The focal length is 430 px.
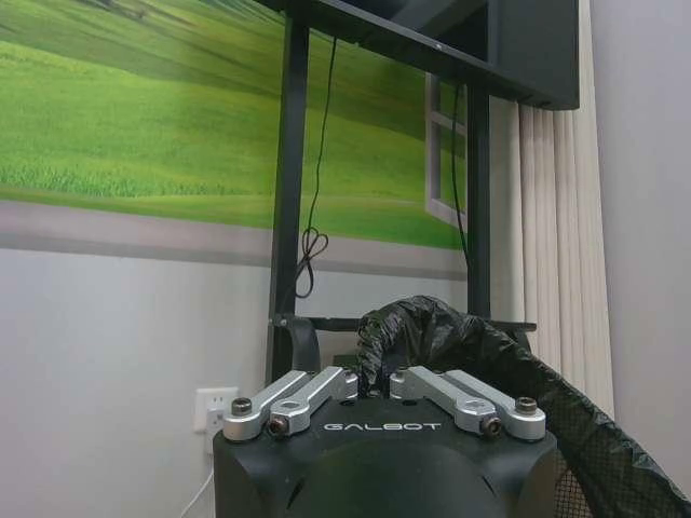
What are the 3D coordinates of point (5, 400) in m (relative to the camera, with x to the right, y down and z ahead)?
(-0.578, 0.229, 0.712)

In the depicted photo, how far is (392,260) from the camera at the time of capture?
1080 mm

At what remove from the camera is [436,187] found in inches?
45.83

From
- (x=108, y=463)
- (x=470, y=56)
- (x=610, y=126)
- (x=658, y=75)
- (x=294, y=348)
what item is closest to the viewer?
(x=294, y=348)

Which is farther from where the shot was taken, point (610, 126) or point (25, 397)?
point (610, 126)

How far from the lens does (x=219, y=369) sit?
2.859 ft

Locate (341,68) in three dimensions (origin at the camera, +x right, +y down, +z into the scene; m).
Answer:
(-0.015, -0.492, 1.056)

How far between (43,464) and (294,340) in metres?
0.490

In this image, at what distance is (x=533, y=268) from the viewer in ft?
3.616

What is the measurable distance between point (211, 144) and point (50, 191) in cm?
31.0

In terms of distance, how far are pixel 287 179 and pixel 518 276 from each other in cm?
64.3

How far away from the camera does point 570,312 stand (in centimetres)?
115.0

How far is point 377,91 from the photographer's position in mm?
1100

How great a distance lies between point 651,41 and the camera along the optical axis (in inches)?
46.84

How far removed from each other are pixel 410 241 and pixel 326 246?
24.0 cm

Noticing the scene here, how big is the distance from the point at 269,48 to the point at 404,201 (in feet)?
1.605

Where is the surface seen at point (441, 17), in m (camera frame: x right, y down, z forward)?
(0.197, -0.524, 0.891)

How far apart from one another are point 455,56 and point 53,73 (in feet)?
2.590

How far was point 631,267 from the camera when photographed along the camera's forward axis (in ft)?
3.943

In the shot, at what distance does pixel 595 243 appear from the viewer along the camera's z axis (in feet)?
3.985

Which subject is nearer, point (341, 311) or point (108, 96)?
point (108, 96)

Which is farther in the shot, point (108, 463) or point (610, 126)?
point (610, 126)

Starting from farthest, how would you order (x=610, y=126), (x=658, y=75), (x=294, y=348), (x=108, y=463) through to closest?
(x=610, y=126)
(x=658, y=75)
(x=108, y=463)
(x=294, y=348)
